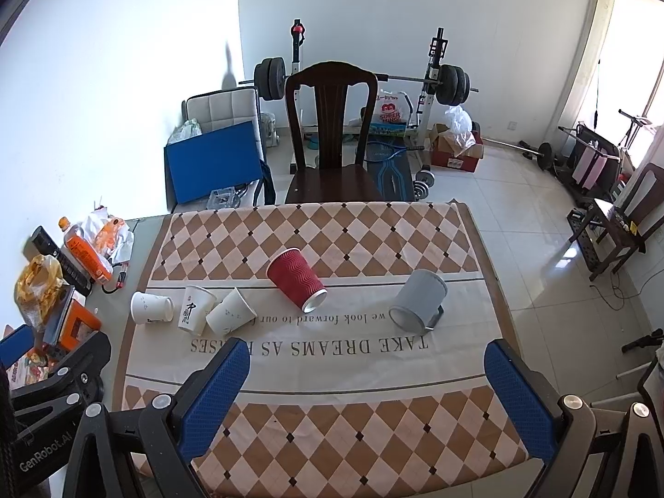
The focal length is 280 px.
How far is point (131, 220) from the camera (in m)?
0.69
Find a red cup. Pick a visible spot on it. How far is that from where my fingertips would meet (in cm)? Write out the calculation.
Where the fingertips would meet: at (368, 337), depth ≈ 12.9 cm
Red cup: at (290, 272), depth ≈ 53.8 cm
Forward = object depth - fingertip depth = 53.8 - 12.9 = 40.9 cm
Right of the fingertips ≈ -14.8 cm
Down from the fingertips ≈ -1.1 cm
Straight-line distance = √(forward² + right² + down²) = √(40.9² + (-14.8)² + (-1.1)²) = 43.5 cm
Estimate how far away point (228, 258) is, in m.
0.64
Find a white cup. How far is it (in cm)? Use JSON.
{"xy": [234, 311], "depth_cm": 49.2}
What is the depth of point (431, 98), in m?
1.93
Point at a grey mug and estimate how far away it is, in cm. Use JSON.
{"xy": [415, 309], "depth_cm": 50.5}
